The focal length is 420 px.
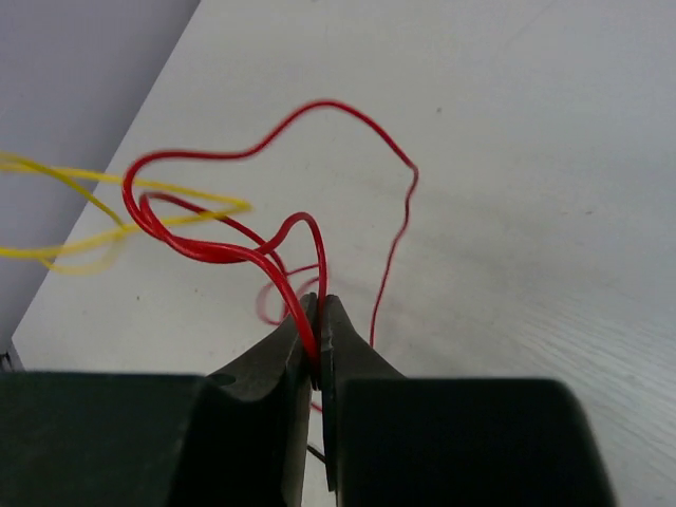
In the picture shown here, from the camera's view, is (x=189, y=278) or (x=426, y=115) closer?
(x=426, y=115)

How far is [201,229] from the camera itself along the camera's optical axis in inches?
19.08

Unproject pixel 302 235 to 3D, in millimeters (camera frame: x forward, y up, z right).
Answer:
(401, 24, -35)

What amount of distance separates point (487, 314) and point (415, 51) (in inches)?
10.35

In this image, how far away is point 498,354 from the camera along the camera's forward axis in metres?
0.278

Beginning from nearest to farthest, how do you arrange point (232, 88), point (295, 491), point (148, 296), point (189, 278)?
point (295, 491) < point (189, 278) < point (148, 296) < point (232, 88)

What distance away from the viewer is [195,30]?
64.2 cm

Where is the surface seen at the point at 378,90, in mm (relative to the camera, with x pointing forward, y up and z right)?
(404, 166, 39)

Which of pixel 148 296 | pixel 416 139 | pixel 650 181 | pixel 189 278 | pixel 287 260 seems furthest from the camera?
pixel 148 296

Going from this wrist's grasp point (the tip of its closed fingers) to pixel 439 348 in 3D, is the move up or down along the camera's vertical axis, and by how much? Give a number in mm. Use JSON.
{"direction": "down", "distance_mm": 47}

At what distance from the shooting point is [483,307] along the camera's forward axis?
0.958 feet

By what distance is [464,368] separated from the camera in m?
0.287

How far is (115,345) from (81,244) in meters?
0.216

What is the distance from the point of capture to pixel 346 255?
1.202 feet

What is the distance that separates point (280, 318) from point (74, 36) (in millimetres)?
558

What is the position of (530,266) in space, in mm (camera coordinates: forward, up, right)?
(283, -5, 132)

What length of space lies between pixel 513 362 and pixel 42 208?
72.4 cm

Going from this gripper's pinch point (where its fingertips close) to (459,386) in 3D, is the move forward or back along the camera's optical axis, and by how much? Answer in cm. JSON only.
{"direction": "back", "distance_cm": 11.5}

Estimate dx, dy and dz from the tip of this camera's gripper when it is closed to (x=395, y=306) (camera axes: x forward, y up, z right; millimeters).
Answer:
(178, -21, 51)

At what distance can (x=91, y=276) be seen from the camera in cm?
58.8

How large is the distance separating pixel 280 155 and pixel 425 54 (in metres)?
0.177

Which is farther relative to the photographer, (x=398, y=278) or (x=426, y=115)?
(x=426, y=115)

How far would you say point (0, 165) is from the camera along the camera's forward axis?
60.1cm

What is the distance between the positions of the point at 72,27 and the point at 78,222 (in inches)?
11.29

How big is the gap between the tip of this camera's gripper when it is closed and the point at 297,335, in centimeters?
4.4

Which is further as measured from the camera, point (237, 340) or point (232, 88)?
point (232, 88)

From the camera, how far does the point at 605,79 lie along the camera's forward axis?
0.965ft
